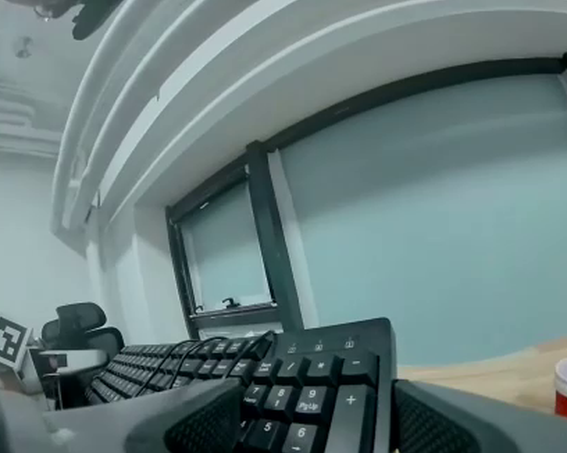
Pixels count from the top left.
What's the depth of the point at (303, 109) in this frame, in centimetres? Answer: 92.8
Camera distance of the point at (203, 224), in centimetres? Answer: 144.1
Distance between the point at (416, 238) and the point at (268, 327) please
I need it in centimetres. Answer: 86.6
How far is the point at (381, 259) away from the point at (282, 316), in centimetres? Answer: 54.0
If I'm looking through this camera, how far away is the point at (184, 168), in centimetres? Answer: 117.6
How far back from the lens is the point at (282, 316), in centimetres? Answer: 95.6
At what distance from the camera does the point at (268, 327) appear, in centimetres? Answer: 106.1
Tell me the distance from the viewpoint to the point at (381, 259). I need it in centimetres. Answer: 80.6
